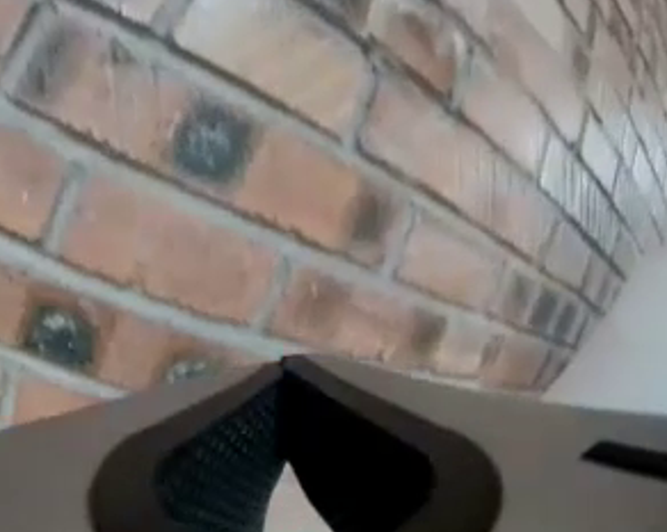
depth of pixel [261, 211]
Answer in mm. No need to be exact. Leave out the unit. 179
depth of pixel [549, 357]
Answer in mm. No need to be exact. Leave out the unit. 399
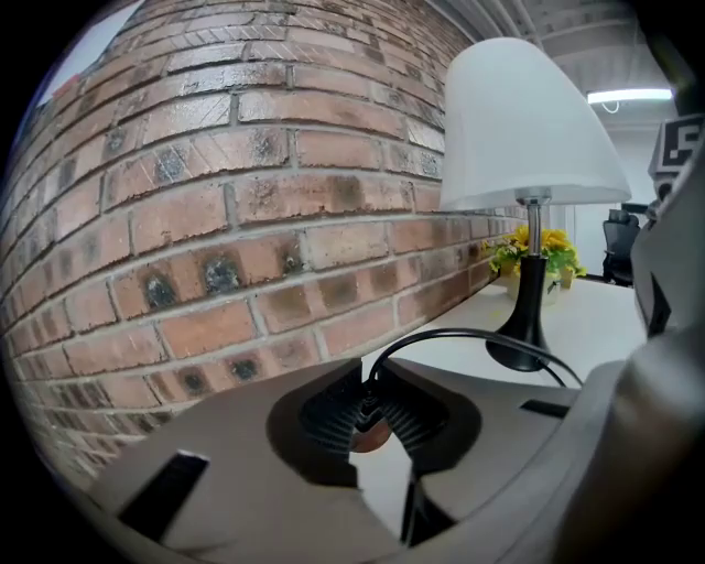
depth of pixel [448, 240]
Answer in mm. No need to be exact. Leave out the unit. 300
depth of pixel [489, 163]
Answer in mm. No need to be exact. Leave out the unit. 87
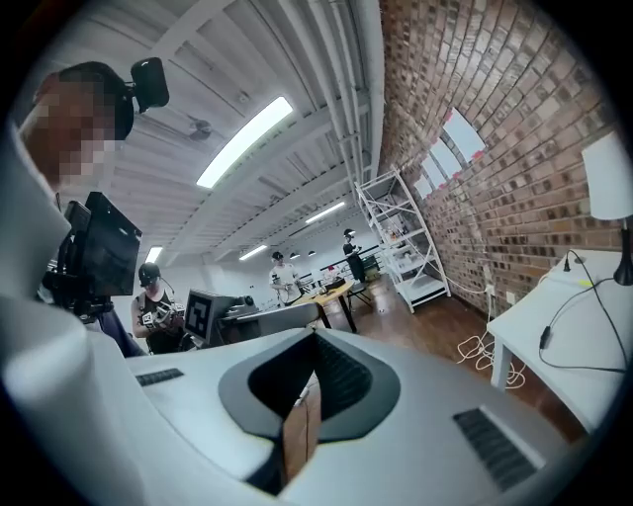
depth of pixel [304, 159]
Answer in mm. No need to be exact. Leave out the unit. 2423
depth of pixel [418, 159]
Answer in mm. No need to be exact. Leave out the unit. 1154
